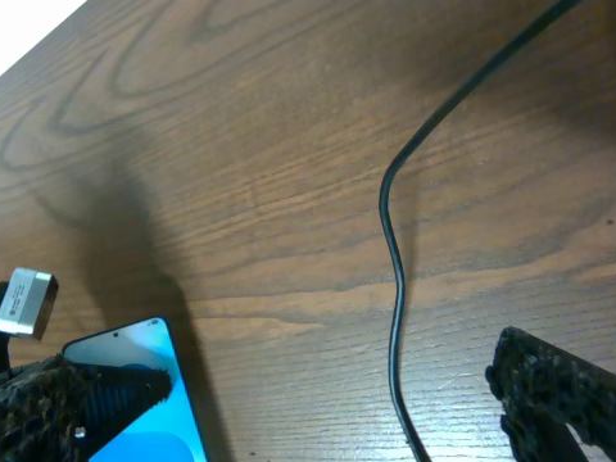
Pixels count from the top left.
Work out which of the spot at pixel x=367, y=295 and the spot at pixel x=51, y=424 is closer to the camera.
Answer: The spot at pixel x=51, y=424 sits closer.
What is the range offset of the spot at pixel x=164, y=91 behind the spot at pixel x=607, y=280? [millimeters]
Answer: The gap is 131 millimetres.
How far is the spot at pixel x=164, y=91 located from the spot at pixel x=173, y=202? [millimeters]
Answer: Around 97 millimetres.
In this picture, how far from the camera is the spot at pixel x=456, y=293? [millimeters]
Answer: Its depth is about 244 millimetres.
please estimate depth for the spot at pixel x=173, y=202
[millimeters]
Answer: The spot at pixel x=173, y=202 sits about 337 millimetres away.
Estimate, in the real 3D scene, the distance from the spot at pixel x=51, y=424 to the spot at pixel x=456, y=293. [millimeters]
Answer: It comes to 213 millimetres.
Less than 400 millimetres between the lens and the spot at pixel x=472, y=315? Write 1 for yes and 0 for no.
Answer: 1
